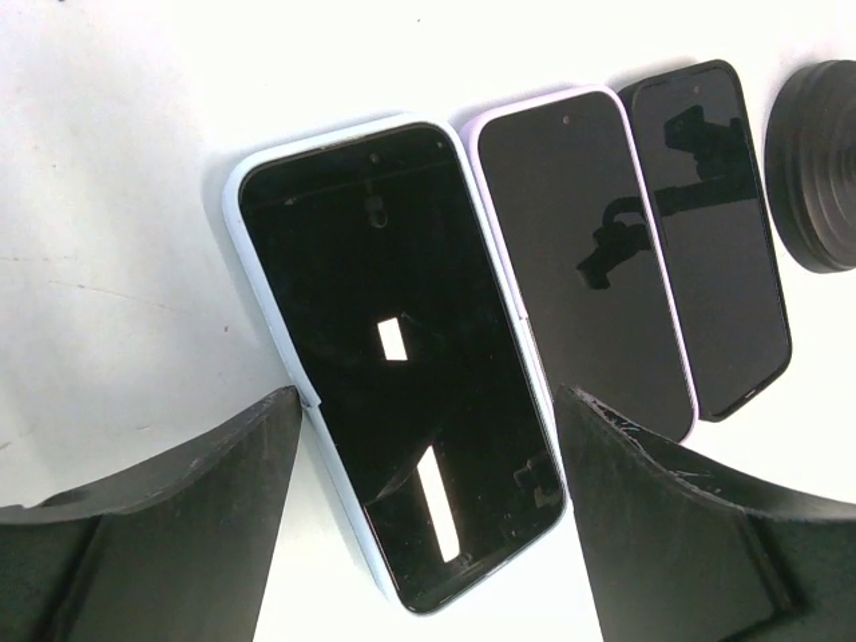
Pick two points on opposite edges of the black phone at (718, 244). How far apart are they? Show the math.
Physical size ≈ 15.1 cm
Endpoints: (675, 71), (755, 394)
Size in the image = √((755 - 675)² + (394 - 71)²) = 333 px
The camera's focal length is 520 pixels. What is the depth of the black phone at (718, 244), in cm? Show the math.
Depth = focal length × physical size / size in the image = 520 × 15.1 / 333 = 23.6 cm
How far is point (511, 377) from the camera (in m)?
0.176
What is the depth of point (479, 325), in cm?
16.9
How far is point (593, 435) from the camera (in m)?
0.112
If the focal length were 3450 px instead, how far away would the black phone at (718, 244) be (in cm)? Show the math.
Depth = focal length × physical size / size in the image = 3450 × 15.1 / 333 = 156.4 cm
